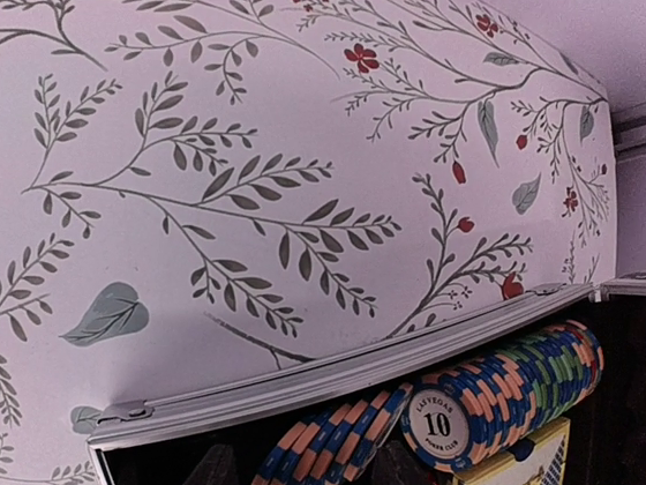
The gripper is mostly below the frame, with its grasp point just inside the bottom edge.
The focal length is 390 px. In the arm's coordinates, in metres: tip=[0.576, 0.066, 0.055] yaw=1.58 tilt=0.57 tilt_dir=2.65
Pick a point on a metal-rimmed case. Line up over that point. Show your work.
Metal-rimmed case: pixel (133, 424)
Where the gripper would land: (286, 434)
Offset right in the picture ~ -0.046 m
Offset up in the picture ~ 0.006 m
Picture right, in the arm's axes = (cos(yaw), sin(yaw)) = (cos(1.58), sin(1.58)) = (-0.009, 1.000)
Picture up, in the arm's axes = (-sin(yaw), cos(yaw)) = (-1.000, -0.009)
Move = offset right * picture right + offset up * picture up = -0.046 * (-0.009, 1.000) + 0.006 * (-1.000, -0.009) = (-0.006, -0.046) m
New position = tip + move = (0.576, 0.066) + (-0.006, -0.046) = (0.570, 0.020) m
Distance to move = sqrt((-0.006)**2 + (-0.046)**2) = 0.046 m
Already lined up (within 0.02 m)? 0.046 >= 0.02, so no
